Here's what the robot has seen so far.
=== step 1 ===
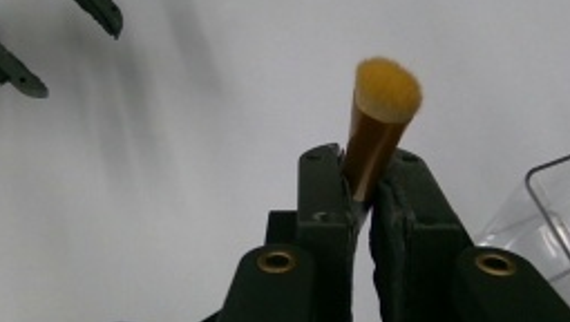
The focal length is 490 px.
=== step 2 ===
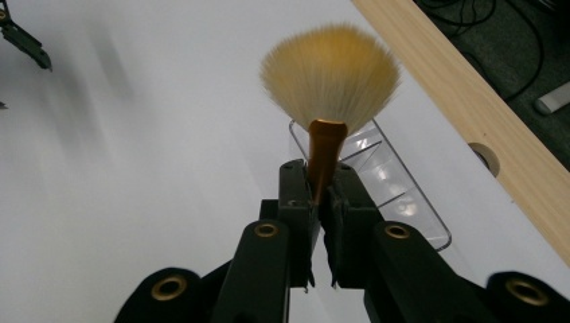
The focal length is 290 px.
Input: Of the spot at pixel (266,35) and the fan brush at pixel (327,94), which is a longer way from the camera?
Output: The spot at pixel (266,35).
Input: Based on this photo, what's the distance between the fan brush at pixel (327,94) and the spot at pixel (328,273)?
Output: Roughly 24.1 cm.
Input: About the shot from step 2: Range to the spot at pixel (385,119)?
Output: Roughly 33.8 cm.
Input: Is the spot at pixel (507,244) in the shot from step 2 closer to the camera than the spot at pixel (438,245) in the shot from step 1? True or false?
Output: False.
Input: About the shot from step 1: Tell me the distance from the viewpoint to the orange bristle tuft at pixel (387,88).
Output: Roughly 7.0 cm.
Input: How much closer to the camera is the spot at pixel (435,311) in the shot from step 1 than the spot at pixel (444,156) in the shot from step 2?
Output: 24.8 cm.
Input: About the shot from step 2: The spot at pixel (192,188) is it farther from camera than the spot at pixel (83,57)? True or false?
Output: False.
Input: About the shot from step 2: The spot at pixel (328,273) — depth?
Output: Roughly 28.0 cm.
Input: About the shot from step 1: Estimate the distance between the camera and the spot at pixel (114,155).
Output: Roughly 35.0 cm.
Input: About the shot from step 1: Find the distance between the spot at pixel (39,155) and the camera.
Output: Roughly 35.7 cm.
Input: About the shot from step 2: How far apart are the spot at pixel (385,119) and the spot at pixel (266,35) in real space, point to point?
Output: Roughly 18.3 cm.
